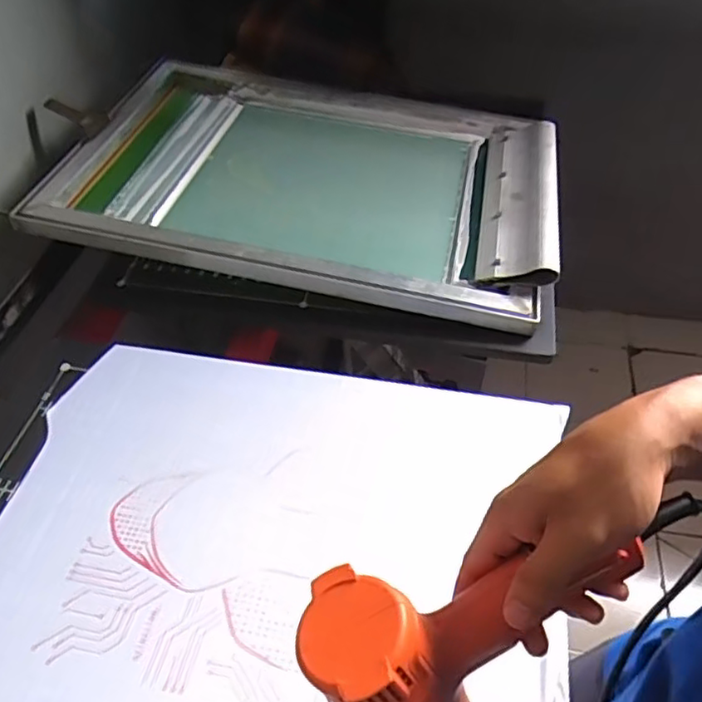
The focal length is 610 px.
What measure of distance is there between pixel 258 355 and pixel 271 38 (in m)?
0.652

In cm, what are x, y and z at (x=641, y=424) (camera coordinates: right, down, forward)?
(14.7, 3.7, 30.7)

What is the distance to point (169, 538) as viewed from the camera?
0.569 metres

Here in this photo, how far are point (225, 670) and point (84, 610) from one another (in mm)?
138

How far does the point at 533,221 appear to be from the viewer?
80.8 centimetres

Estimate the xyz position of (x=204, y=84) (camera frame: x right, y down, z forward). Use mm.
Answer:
(-265, -484, 1103)

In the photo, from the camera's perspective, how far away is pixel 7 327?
765 mm

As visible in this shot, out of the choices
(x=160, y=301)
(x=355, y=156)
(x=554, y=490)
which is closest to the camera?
(x=554, y=490)

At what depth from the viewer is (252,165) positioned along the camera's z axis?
936mm

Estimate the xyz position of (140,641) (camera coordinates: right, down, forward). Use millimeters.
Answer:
(-176, 244, 506)

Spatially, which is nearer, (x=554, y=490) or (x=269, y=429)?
(x=554, y=490)

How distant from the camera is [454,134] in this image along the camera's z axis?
1038mm

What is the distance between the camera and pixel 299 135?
0.991m

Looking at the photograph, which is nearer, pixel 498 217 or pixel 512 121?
pixel 498 217

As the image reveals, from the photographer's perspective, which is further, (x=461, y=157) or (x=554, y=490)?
(x=461, y=157)

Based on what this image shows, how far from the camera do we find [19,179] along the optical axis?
37.84 inches

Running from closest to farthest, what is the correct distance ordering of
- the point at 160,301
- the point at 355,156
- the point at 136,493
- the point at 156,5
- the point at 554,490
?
1. the point at 554,490
2. the point at 136,493
3. the point at 160,301
4. the point at 355,156
5. the point at 156,5

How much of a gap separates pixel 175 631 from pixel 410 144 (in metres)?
0.826

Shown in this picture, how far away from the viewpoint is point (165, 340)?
82.4 cm

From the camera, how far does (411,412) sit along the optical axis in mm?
680

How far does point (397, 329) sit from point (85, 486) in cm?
39.1

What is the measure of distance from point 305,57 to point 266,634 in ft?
3.387

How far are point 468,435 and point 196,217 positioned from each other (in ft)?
1.634
